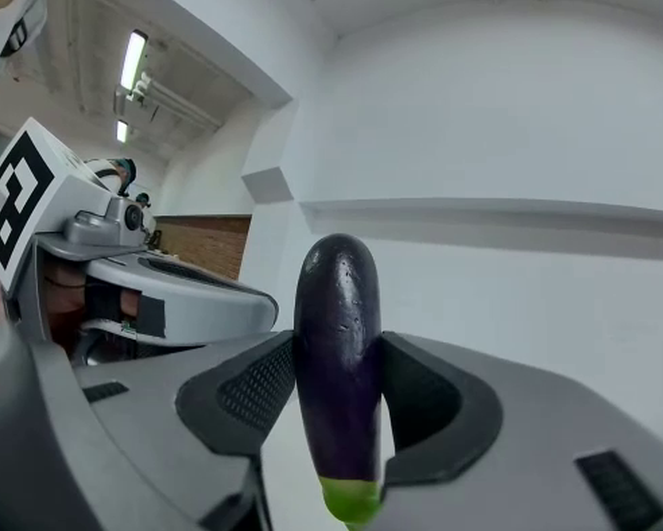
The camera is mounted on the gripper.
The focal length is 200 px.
| camera range to the spot at (202, 332) | 0.096 m. |
| camera depth of the dark eggplant at (336, 295) | 0.102 m. |
| depth at the spot at (372, 297) | 0.106 m. |
| the spot at (231, 109) distance from lens | 2.561 m. |
